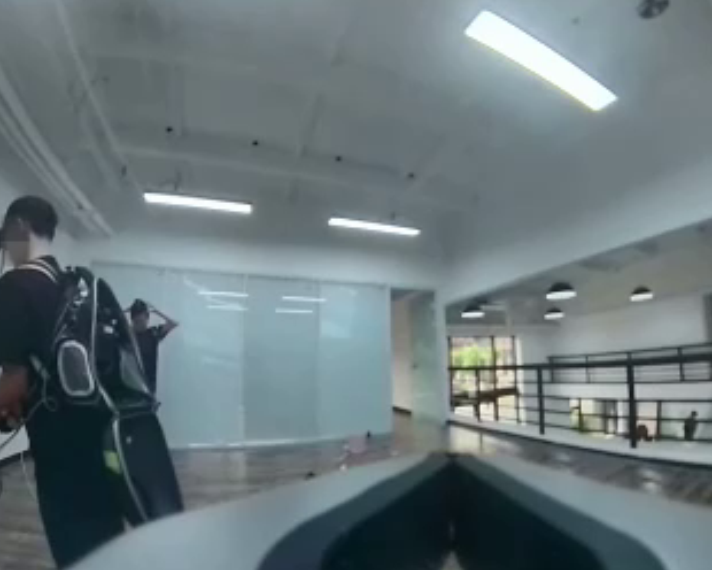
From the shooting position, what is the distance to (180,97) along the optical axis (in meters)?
3.16

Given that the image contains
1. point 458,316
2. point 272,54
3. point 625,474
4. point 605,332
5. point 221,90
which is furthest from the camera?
point 458,316

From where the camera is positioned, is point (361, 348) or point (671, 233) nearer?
point (671, 233)

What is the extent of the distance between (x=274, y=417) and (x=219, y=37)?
4012 millimetres

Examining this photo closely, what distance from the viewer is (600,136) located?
284.6 cm

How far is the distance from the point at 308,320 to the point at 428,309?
1.92m

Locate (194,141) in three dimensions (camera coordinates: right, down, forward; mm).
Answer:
(-1867, -1592, 3812)

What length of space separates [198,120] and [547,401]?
5.12 m

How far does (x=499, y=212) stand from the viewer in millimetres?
4320

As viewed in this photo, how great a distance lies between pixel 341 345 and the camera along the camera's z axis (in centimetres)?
477.9

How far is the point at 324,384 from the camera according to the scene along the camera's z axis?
4.60 metres

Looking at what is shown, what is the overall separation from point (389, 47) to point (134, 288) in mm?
3904

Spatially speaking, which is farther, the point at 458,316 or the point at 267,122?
the point at 458,316

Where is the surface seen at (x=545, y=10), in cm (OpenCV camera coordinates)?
(125.5, -205.5, 191.5)

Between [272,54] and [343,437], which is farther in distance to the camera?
[343,437]

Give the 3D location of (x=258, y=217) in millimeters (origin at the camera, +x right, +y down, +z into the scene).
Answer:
(-1348, -921, 4846)

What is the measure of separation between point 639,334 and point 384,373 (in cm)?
351.9

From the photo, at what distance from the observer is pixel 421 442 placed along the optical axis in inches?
157.92

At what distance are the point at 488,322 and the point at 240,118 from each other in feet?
13.60

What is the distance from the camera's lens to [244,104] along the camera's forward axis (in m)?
3.30

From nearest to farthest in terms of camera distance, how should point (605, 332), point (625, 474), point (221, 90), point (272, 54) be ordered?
1. point (625, 474)
2. point (272, 54)
3. point (221, 90)
4. point (605, 332)

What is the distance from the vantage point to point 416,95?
3070mm

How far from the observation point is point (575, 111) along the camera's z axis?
287.0 cm
